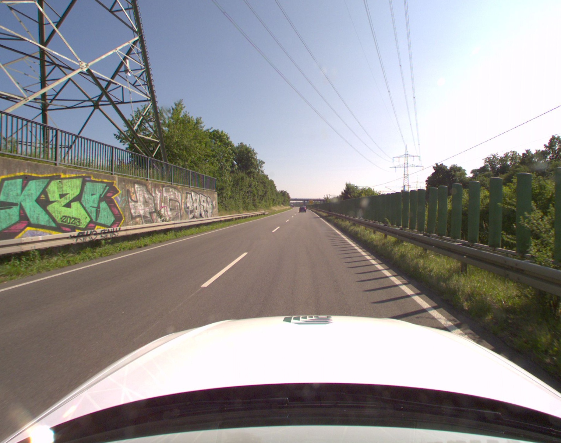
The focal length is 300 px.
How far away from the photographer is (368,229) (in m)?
15.3

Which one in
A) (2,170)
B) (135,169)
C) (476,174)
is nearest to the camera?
(2,170)

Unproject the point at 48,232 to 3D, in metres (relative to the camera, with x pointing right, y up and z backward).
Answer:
(-6.37, -0.28, -8.76)

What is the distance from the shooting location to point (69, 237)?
894cm

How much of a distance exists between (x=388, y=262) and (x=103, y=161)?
411 inches

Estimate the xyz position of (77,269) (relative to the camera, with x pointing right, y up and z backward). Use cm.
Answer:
(-504, -116, -792)

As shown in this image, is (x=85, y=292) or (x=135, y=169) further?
(x=135, y=169)

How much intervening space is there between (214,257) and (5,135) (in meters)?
5.90

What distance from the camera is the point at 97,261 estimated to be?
8.96m

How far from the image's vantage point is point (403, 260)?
7.33m

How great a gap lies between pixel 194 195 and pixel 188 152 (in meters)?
5.84

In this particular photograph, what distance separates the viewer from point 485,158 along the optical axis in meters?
63.7

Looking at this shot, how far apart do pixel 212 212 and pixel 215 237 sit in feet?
26.7

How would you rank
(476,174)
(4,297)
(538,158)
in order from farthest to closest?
(476,174), (538,158), (4,297)

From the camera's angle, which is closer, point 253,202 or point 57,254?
point 57,254

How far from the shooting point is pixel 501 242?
15.9 feet

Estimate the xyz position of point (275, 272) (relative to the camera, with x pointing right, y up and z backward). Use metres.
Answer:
(-0.09, -1.13, -6.90)

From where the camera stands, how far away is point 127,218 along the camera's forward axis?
12.4 meters

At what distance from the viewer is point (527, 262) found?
3.89 meters

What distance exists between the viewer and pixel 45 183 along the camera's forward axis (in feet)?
28.5

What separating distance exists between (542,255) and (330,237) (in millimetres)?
10418

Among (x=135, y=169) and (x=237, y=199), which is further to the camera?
(x=237, y=199)

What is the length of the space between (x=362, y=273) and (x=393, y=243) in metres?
4.27
